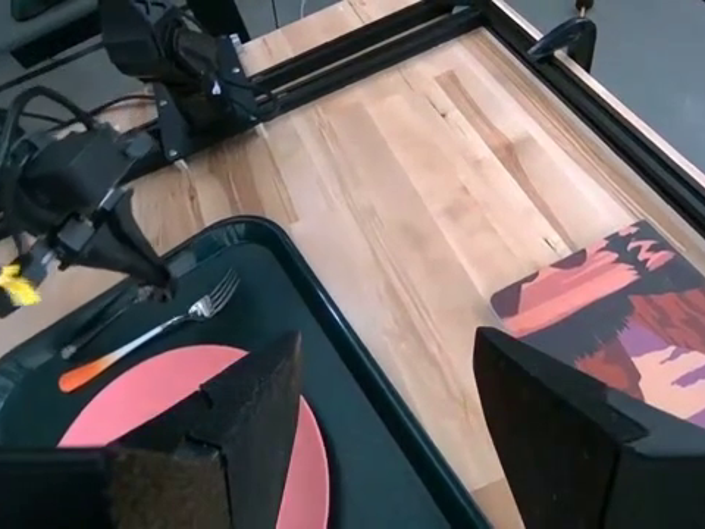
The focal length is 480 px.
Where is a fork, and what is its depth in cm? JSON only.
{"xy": [207, 307], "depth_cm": 46.6}
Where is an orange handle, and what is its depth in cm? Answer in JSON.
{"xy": [82, 373], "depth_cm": 45.6}
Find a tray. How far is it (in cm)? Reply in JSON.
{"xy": [395, 490], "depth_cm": 34.6}
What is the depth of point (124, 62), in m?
0.485
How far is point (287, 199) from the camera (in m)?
0.523
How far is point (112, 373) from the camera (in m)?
0.453
